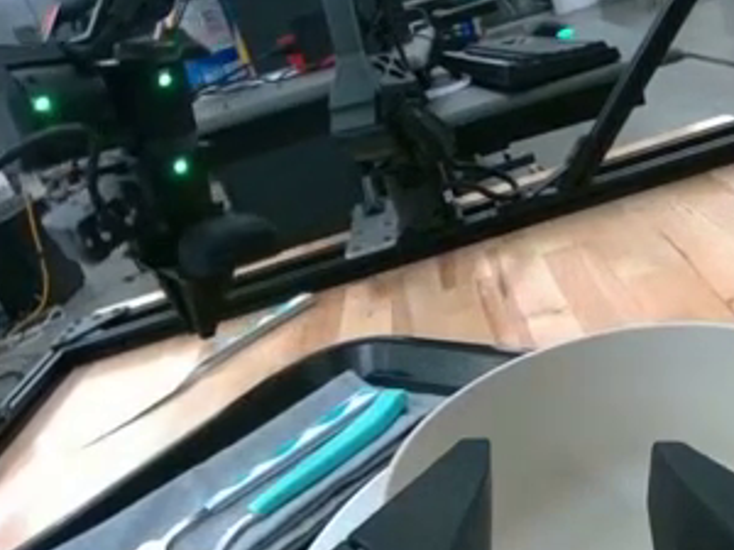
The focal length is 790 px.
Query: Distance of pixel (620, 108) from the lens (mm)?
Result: Looks like 710 mm.
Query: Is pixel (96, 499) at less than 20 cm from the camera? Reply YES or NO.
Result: NO
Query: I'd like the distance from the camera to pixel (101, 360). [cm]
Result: 78.1 cm.
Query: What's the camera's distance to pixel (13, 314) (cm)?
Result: 387.0 cm or so.
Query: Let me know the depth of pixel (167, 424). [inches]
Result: It's 23.3 in away.
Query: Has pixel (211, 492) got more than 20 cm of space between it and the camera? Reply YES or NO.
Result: YES
